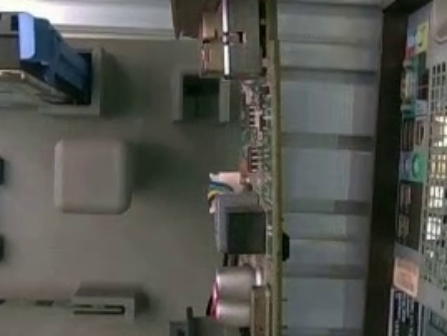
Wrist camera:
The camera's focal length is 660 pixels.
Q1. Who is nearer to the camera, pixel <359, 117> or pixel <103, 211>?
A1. pixel <103, 211>

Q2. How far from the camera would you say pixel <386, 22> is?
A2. 15.0in

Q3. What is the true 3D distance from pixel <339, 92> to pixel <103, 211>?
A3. 7.8in

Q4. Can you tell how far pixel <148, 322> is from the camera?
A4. 15.4in

